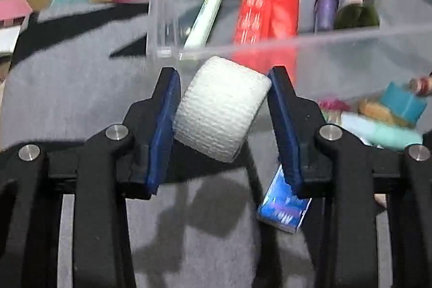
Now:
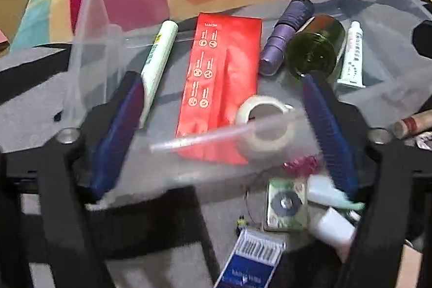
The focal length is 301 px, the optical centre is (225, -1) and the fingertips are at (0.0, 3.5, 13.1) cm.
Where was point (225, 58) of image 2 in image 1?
[269, 14]
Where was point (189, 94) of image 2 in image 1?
[239, 40]
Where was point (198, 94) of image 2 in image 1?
[246, 40]
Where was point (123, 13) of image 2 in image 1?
out of view
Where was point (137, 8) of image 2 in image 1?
out of view
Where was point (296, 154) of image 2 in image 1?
[331, 92]
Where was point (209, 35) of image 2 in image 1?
out of view
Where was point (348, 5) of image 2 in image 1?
out of view
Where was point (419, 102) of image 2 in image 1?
[431, 67]
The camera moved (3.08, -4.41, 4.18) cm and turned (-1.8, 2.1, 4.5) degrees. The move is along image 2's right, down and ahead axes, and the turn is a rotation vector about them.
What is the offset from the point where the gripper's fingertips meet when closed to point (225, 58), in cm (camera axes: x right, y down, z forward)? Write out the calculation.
Same point in image 1: (269, 14)
Lens distortion: small
Without the rotation = (269, 14) rotated by (1.8, -2.1, -4.5) degrees = (258, 1)
Disparity in y = 1 - 58 = -57 px
Pixels from centre = 1 - (-1) = 2 px
Depth = (focal length * move down - pixels from centre * move ahead) / disparity = (301 * (-4.41) - 2 * 4.18) / (-57) = (-1327.41 - 8.36) / (-57) = -1335.77 / (-57) = 23.4 cm
Right of the camera = (x - centre x) * depth / focal length = (225 - 225) * 23.4 / 301 = 0.0 cm
Down from the camera = (y - centre y) * depth / focal length = (58 - (-1)) * 23.4 / 301 = 4.6 cm
From the fingertips = (right, down, depth) - fingertips = (0.0, 4.6, 23.4) - (0.0, 3.5, 13.1) = (0.0, 1.1, 10.3) cm
Between the fingers? no
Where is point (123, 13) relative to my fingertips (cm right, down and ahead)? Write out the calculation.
Same point in image 1: out of view, so can't triangulate
Depth by eye: about 26.1 cm
Right of the camera: about -9.2 cm
Down from the camera: about 1.3 cm
From the fingertips = (right, down, depth) - fingertips = (-9.2, 1.3, 26.1) - (0.0, 3.5, 13.1) = (-9.2, -2.2, 13.0) cm
Between the fingers? no
